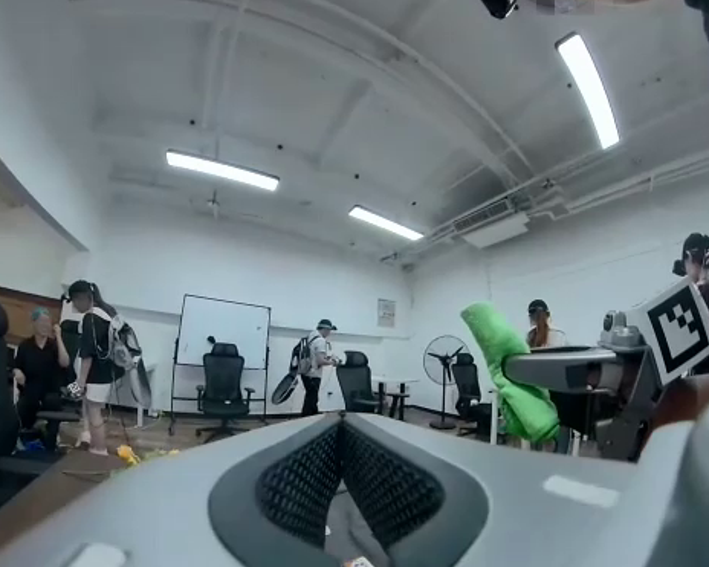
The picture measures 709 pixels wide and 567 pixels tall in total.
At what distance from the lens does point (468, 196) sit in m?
3.249

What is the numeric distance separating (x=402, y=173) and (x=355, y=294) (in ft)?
7.264

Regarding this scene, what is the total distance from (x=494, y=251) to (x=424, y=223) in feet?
4.135

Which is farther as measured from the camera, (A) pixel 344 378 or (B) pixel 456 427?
(B) pixel 456 427

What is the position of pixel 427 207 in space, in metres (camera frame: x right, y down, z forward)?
(1.152, -1.218, 3.541)

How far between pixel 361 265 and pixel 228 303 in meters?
2.559

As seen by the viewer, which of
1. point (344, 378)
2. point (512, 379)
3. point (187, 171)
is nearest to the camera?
point (512, 379)

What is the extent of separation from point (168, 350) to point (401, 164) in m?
3.961

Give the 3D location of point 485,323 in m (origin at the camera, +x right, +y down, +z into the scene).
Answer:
(0.128, 0.037, 0.208)

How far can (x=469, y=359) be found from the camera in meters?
2.949

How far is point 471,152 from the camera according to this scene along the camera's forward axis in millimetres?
2370

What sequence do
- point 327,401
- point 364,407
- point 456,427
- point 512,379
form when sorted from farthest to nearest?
1. point 327,401
2. point 456,427
3. point 364,407
4. point 512,379

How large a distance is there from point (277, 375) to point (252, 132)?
3.257m

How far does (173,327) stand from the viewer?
2588mm

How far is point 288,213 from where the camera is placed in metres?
3.454

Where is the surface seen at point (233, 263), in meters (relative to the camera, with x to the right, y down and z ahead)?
(-1.817, -0.322, 3.195)

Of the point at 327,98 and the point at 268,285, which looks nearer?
the point at 327,98

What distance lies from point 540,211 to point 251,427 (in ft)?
15.462

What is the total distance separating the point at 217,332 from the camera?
2636mm

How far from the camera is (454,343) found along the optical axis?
343.1 cm

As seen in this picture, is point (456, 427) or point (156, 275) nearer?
point (156, 275)

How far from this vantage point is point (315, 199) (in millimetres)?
3292

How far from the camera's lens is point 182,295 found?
270.2cm
